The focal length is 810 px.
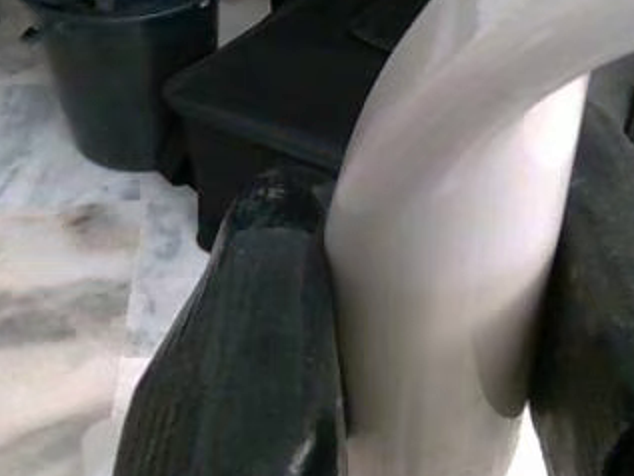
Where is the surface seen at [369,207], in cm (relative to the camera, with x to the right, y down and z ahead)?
(0.4, -0.3, 6.6)

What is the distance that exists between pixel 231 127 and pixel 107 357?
0.305 meters

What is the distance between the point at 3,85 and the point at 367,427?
1.383m

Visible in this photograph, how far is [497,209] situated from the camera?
62mm

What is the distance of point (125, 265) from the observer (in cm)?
104.2

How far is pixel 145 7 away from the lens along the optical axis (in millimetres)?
1009

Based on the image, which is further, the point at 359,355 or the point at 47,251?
the point at 47,251

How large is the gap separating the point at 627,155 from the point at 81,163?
3.867ft

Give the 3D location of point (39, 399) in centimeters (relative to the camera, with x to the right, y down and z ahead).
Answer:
(-30.6, 17.6, 90.2)

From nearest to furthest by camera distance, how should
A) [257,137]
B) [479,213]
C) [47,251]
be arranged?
[479,213], [257,137], [47,251]

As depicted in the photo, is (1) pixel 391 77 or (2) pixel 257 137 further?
(2) pixel 257 137

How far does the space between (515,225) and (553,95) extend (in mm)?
11

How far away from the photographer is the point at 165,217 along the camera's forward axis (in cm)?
110.6

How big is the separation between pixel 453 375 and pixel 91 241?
104.8cm

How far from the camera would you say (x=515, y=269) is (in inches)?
2.62

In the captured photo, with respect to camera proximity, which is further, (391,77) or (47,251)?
(47,251)

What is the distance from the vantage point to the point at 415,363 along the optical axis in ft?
0.243

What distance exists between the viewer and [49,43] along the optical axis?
105.0 cm

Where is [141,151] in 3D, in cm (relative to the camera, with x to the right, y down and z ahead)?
(-24.9, -12.6, 114.4)

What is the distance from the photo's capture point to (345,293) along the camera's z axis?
2.89 inches

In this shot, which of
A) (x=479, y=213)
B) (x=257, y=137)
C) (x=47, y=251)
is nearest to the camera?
(x=479, y=213)

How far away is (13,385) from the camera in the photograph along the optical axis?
36.00 inches
